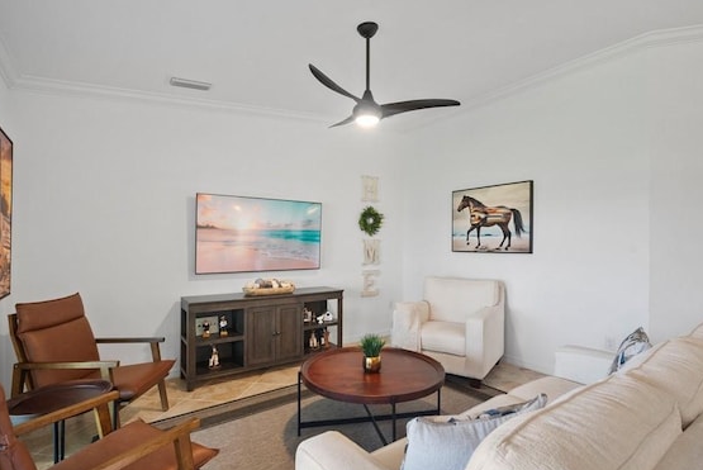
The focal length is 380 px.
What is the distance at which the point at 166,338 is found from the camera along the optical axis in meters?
3.69

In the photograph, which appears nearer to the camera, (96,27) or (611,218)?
(96,27)

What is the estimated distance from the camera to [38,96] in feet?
10.9

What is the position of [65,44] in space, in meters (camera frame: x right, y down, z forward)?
(-2.08, -1.38, 2.82)

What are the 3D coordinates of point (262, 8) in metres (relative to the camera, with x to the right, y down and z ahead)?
(-0.56, -1.44, 2.47)

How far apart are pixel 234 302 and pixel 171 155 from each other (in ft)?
5.26

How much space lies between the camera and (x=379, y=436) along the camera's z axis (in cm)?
240

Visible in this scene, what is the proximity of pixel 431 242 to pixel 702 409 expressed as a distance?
12.2 ft

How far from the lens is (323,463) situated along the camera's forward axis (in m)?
1.12

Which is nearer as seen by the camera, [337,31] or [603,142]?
[337,31]

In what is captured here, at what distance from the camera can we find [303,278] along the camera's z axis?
14.7 ft

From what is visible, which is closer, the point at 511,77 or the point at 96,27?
the point at 96,27

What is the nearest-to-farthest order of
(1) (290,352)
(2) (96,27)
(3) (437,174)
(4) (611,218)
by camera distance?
1. (2) (96,27)
2. (4) (611,218)
3. (1) (290,352)
4. (3) (437,174)

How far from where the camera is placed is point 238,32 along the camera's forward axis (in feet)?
8.98

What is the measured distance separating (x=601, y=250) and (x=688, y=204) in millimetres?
659

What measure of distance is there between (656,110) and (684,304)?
1.49m

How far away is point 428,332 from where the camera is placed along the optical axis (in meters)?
3.56

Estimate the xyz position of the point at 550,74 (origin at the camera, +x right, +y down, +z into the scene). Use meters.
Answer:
(1.80, -1.45, 3.47)

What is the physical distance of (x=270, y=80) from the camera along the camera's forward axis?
3520 millimetres

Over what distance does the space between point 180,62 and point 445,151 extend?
2984mm

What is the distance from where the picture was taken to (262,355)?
3.65 metres

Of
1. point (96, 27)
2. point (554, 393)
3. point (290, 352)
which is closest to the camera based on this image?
point (554, 393)

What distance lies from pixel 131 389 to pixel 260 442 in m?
0.88
